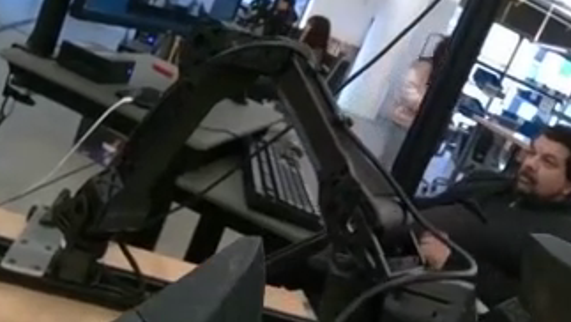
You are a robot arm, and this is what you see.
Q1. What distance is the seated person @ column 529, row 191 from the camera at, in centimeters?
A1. 173.2 cm.

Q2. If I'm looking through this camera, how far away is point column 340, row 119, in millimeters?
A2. Depth: 537 mm.

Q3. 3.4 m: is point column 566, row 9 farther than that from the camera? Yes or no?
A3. Yes

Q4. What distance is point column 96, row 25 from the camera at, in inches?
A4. Its depth is about 47.9 in.

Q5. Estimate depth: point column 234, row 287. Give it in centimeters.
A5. The camera is 8.6 cm from point column 234, row 287.

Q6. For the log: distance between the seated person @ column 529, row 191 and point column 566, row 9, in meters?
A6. About 4.148 m apart.

